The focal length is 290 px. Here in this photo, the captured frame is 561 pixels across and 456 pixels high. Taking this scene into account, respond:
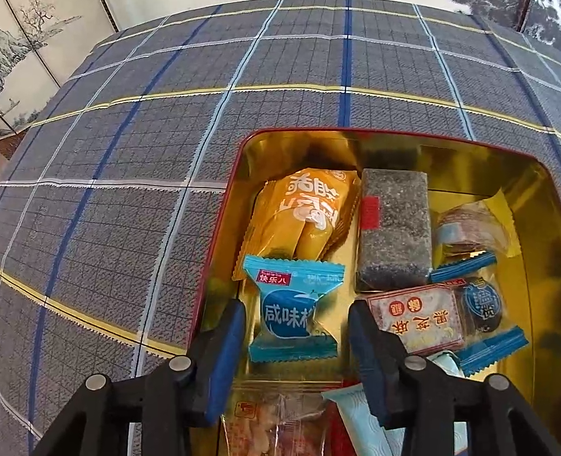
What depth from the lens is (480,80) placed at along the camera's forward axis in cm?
22.2

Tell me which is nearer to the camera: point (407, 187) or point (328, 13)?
point (407, 187)

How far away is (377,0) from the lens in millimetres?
336

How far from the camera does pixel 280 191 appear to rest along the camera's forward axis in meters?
0.145

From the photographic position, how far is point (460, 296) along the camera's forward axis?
11.7 cm

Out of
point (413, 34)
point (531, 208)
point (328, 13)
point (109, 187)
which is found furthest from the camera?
point (328, 13)

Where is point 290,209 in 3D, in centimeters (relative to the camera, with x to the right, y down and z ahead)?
(0.4, -0.8, 13.2)

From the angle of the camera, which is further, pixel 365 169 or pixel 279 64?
pixel 279 64

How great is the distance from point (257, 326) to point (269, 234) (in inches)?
1.91

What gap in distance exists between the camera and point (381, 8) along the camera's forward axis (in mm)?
317

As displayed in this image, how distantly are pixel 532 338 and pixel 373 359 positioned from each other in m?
0.127

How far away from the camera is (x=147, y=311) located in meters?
0.160

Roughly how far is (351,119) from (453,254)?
126 millimetres

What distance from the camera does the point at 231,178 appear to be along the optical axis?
131mm

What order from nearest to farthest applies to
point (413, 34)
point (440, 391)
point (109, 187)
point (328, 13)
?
1. point (440, 391)
2. point (109, 187)
3. point (413, 34)
4. point (328, 13)

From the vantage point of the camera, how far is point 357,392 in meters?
0.101

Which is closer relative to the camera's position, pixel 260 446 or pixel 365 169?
pixel 260 446

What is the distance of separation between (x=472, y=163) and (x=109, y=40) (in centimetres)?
62.6

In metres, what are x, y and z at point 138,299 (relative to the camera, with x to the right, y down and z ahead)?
(-0.089, 0.044, 0.164)

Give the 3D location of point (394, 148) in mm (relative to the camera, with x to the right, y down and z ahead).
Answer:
(59, -42, 142)

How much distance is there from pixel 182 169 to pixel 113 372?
150mm

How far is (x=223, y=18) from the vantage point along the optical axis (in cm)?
34.5

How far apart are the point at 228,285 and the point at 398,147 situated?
0.110 meters
